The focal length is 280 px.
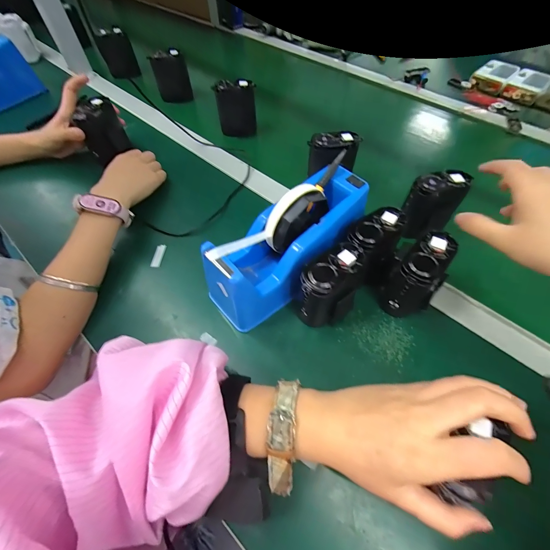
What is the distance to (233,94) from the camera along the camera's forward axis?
0.49 metres

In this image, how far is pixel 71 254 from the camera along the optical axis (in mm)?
337

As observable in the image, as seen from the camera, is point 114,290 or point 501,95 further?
point 501,95

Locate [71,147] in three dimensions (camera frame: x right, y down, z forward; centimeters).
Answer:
(-35.7, -22.4, 49.6)

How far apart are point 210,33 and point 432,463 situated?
1189mm

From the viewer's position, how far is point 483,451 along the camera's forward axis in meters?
0.17

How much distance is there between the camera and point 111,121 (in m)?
0.47

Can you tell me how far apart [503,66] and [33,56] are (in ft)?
3.87

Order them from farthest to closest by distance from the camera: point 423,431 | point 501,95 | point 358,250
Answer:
point 501,95 → point 358,250 → point 423,431

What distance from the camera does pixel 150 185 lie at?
1.371ft

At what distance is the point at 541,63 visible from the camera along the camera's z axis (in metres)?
0.74

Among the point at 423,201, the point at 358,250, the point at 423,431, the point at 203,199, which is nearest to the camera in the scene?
the point at 423,431

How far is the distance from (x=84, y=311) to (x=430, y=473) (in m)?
0.35

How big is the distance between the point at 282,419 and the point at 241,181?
14.23 inches

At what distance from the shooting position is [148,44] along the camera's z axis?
130.2 cm

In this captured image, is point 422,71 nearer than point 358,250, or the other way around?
point 358,250

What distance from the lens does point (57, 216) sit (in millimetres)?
621

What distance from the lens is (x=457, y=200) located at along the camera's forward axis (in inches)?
13.76

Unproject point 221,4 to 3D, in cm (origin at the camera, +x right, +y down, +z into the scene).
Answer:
(-16.0, -80.4, 84.1)

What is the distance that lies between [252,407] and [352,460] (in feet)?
0.26

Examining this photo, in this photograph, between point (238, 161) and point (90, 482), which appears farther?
point (238, 161)

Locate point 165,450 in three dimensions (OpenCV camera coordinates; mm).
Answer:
(-72, 116, 186)

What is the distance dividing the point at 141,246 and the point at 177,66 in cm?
43.5
